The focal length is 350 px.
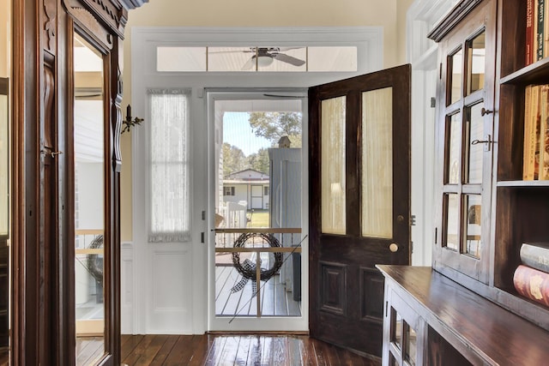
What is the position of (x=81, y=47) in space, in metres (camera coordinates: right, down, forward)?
(-0.81, -0.57, 1.46)

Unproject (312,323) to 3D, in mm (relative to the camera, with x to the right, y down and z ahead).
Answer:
(328, 1208, 2986)

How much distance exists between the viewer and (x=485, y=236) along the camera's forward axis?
1.19 meters

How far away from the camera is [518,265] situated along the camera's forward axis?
3.71 ft

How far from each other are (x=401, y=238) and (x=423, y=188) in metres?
0.45

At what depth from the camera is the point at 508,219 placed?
114 centimetres

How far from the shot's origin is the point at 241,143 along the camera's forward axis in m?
3.18

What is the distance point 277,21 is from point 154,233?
2149mm

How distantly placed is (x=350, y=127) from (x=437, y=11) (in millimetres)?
983

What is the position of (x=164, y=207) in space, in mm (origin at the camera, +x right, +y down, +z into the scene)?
(-970, 219, 3059)

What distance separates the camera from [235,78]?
120 inches

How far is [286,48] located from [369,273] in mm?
2015

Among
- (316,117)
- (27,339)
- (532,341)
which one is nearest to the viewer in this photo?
(532,341)

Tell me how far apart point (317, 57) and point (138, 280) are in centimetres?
252

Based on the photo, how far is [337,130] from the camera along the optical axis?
2867 millimetres

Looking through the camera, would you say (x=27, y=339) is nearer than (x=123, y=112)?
Yes

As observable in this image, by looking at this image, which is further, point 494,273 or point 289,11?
point 289,11

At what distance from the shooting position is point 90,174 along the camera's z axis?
1.55 m

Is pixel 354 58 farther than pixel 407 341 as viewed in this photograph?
Yes

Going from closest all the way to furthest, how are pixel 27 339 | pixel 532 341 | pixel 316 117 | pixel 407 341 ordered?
pixel 532 341
pixel 27 339
pixel 407 341
pixel 316 117

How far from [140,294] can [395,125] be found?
8.36ft

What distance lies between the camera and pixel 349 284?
2777mm

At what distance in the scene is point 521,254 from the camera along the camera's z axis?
1.07 m
